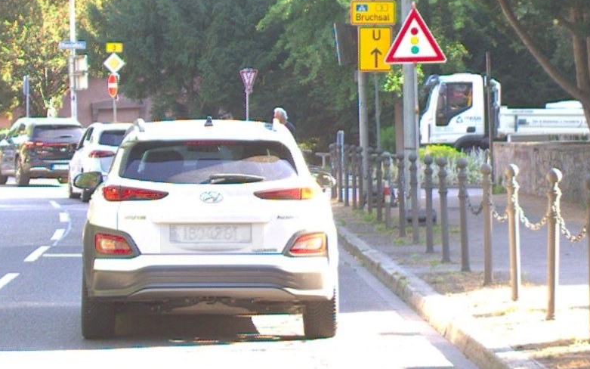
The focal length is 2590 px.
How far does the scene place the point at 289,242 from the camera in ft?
58.4

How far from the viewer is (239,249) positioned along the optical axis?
17.8 m

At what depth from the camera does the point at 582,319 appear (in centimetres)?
1801

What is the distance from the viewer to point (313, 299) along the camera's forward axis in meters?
18.1

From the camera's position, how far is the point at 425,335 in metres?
18.4

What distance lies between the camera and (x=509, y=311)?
19.2 meters

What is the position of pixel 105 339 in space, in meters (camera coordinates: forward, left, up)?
(18.19, 1.33, -1.08)

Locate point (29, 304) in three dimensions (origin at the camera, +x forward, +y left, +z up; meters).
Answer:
(21.45, 2.21, -0.99)

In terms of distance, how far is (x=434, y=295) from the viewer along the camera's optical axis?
22.0 m

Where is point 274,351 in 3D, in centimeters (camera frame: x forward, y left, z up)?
(1698, 13, -109)

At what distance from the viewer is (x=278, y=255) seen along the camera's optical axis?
58.3 ft

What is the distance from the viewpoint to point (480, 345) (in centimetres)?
1791
